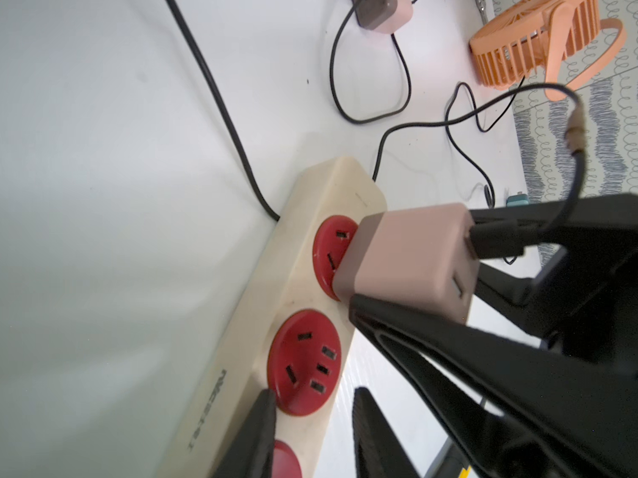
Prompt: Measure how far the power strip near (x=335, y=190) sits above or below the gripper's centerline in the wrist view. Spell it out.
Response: Up five centimetres

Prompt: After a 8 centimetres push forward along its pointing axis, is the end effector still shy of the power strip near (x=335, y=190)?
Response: No

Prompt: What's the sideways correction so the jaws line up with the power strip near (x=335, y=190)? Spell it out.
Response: Right one centimetre

